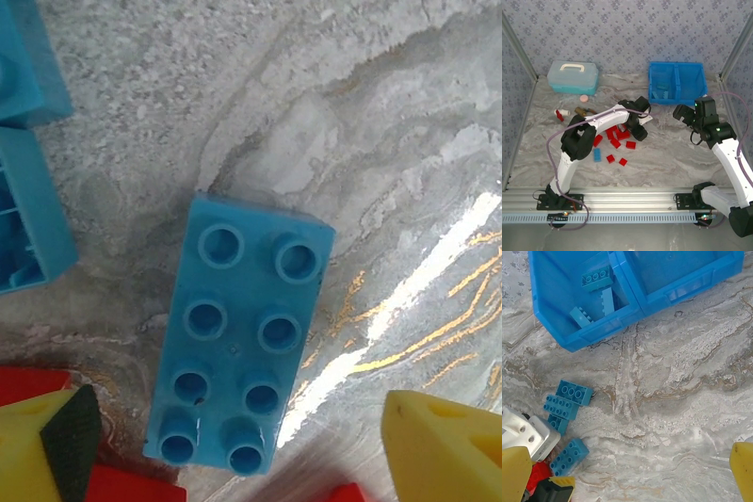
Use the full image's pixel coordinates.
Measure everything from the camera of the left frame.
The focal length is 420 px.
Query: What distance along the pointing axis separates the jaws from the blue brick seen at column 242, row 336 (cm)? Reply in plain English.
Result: In the pointing direction, the distance still to close between the jaws and the blue brick seen at column 242, row 336 is 0.7 cm.
